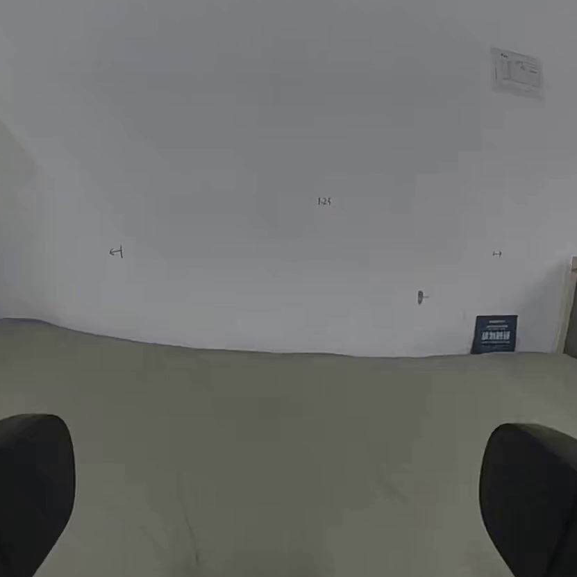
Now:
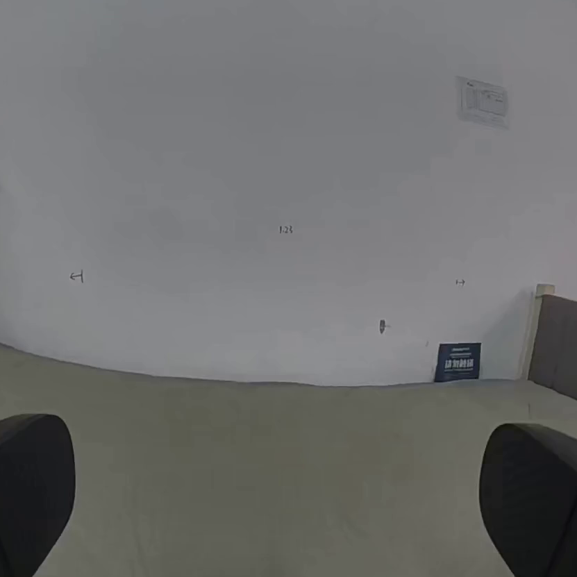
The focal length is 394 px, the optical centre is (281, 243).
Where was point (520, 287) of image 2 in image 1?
[556, 258]
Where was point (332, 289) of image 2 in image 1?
[371, 260]
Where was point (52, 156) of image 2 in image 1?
[88, 134]
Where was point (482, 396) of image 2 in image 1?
[517, 369]
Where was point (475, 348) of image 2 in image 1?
[511, 321]
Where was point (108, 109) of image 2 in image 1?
[143, 86]
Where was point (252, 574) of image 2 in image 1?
[297, 539]
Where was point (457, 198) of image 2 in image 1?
[493, 169]
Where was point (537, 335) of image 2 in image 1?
[573, 308]
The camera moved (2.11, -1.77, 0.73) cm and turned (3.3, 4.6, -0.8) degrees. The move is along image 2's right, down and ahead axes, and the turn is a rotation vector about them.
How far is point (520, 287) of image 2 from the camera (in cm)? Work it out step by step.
Match in image 1: (556, 258)
Lens distortion: too large to triangulate
Estimated depth ≈ 129.5 cm
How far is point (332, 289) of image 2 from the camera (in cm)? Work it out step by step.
Match in image 1: (371, 260)
Lens distortion: small
Corrected for the turn = (371, 260) rotated by (-3.3, -4.6, 0.8) degrees = (338, 283)
Disparity in x = 338 − 332 = 6 px, too small to triangulate
Estimated depth ≈ 122.3 cm
